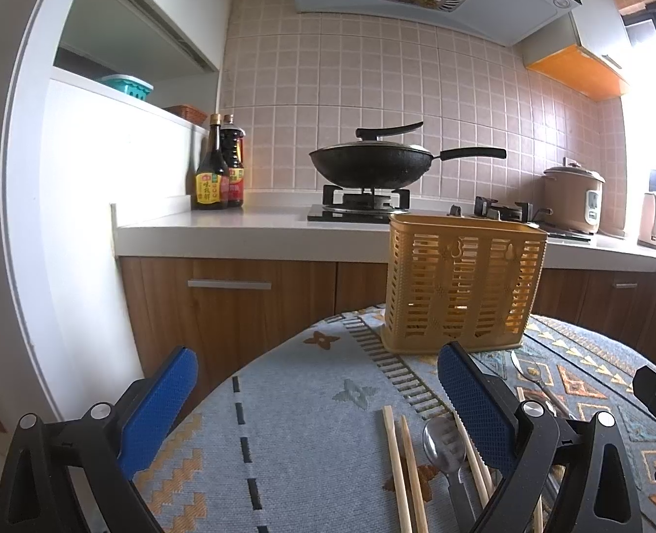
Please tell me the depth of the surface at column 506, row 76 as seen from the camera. ~883 millimetres
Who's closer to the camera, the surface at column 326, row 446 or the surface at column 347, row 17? the surface at column 326, row 446
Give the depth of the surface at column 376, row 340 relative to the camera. ~343 millimetres
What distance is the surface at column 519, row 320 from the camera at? ~300 millimetres
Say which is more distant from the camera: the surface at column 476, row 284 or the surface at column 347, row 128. the surface at column 347, row 128
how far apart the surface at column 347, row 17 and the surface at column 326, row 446 ~1222 millimetres
